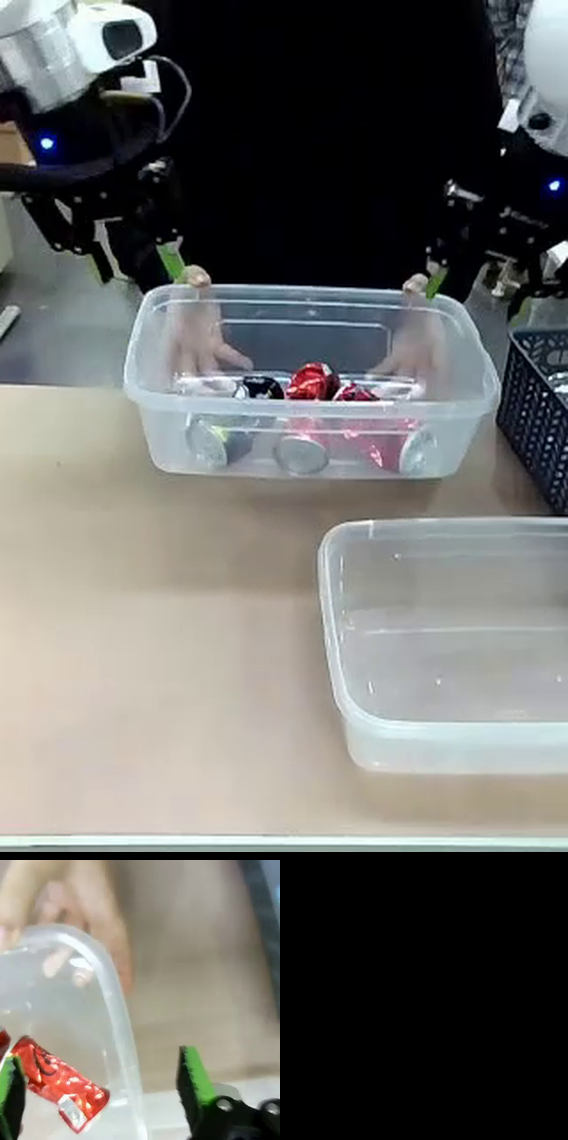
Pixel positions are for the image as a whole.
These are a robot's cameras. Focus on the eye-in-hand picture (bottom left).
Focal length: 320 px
Calculate the distance from the point at column 163, row 967 to the point at column 20, row 903. (Unit: mm) Reply in plain English. Estimated: 237 mm.
Calculate the distance from the point at column 135, row 1038 to the point at column 157, row 1046. (Unit: mm) Reply in plain English. Estimated: 30 mm.
Calculate the distance from the point at column 164, row 1038 to the point at column 177, row 1051. (Unit: mm) Reply in plain English. Estimated: 24 mm.
What depth would a depth sensor at the camera report for the point at column 135, row 1038 (mm)? Reply in plain English. The camera is 407 mm from the point at column 135, row 1038.
